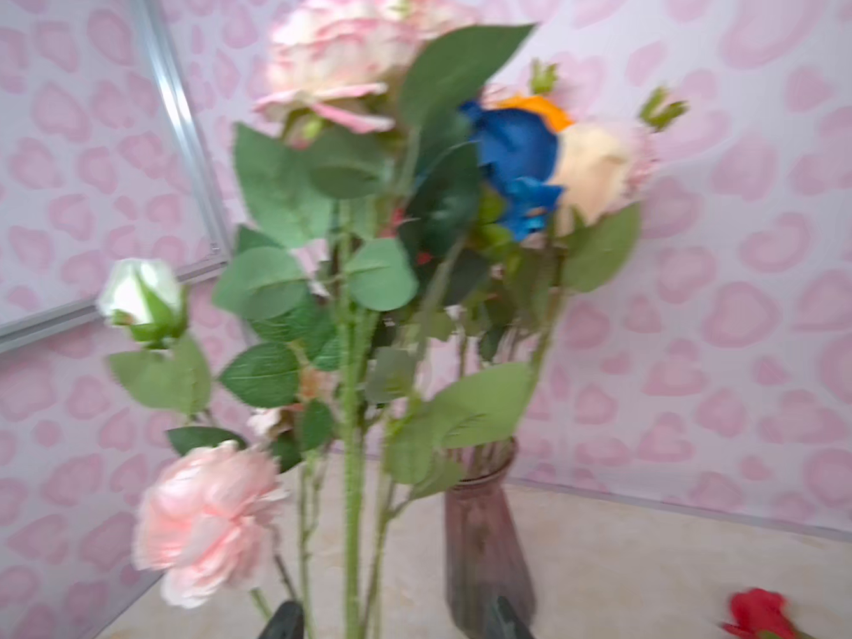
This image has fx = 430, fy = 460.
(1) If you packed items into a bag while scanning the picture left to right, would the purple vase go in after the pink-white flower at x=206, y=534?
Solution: Yes.
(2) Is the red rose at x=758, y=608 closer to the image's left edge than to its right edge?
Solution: No.
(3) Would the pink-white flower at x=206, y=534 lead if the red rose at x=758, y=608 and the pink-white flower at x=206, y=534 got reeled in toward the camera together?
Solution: Yes.
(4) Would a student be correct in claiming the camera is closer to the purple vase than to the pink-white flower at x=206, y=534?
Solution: No.
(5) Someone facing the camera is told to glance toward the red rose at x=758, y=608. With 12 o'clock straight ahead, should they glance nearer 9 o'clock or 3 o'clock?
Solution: 9 o'clock.
